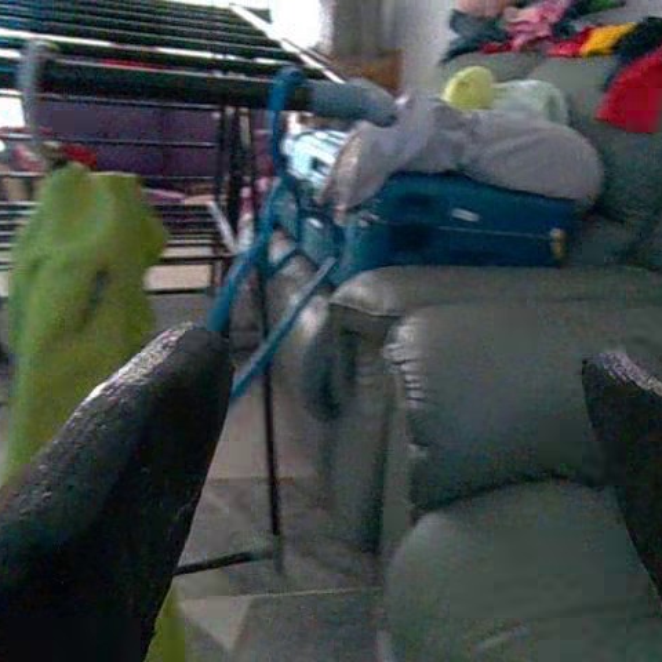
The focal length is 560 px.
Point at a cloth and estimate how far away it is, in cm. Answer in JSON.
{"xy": [504, 151], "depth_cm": 92.6}
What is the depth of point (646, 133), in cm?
101.6
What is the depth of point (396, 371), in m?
0.647
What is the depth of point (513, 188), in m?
0.962
